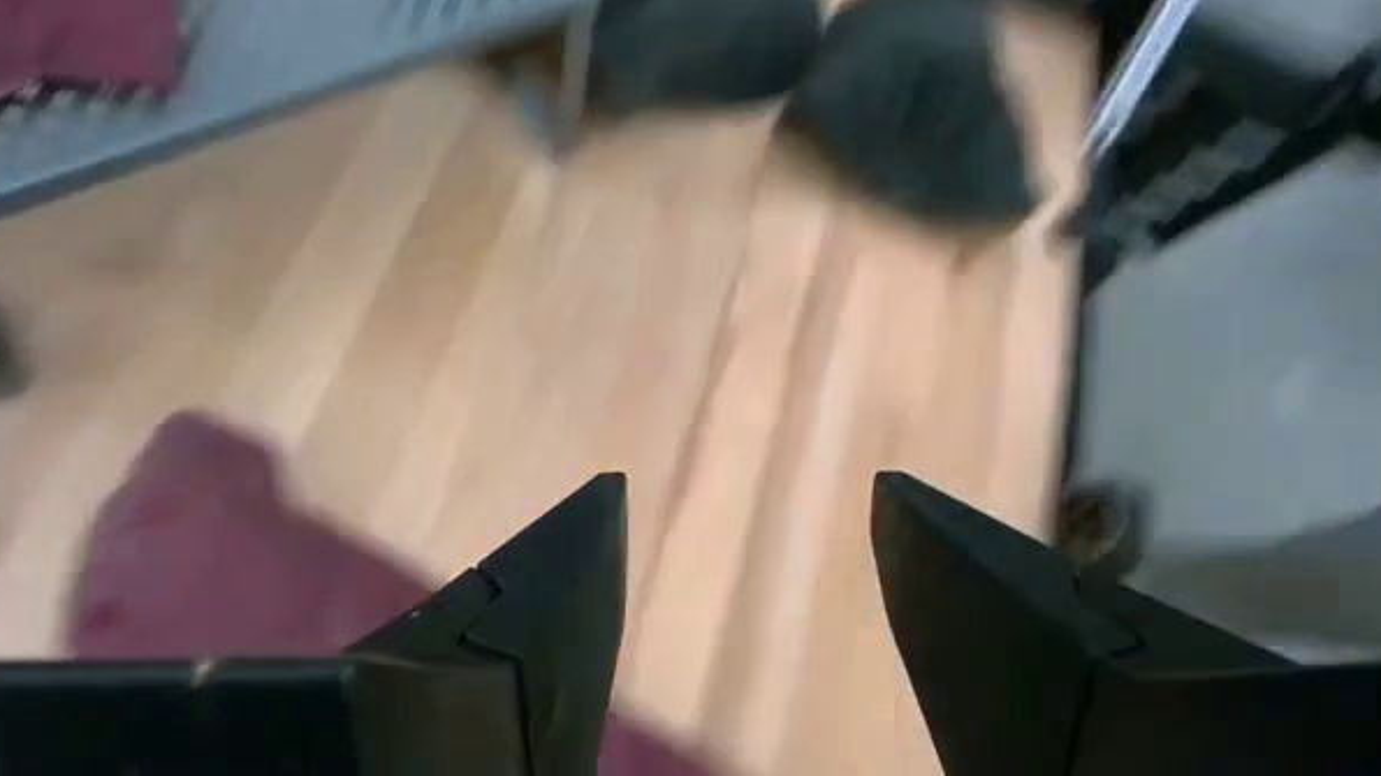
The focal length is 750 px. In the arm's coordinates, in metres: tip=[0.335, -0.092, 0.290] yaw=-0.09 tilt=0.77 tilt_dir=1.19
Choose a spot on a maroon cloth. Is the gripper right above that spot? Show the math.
Maroon cloth: pixel (221, 575)
Spot straight below the gripper: (538, 617)
Offset right in the image: about -0.132 m
Offset up in the image: about 0.009 m
Image right, in the arm's axes = (cos(yaw), sin(yaw)) = (cos(-0.09), sin(-0.09)) = (0.996, -0.090)
Image up, in the arm's axes = (-sin(yaw), cos(yaw)) = (0.090, 0.996)
Move = offset right * image right + offset up * image up = -0.132 * (0.996, -0.090) + 0.009 * (0.090, 0.996) = (-0.131, 0.021) m
New position = tip + move = (0.335, -0.092) + (-0.131, 0.021) = (0.204, -0.071) m
Distance to move = sqrt((-0.131)^2 + 0.021^2) = 0.133 m
Lined up (within 0.02 m)? 0.133 >= 0.02, so no
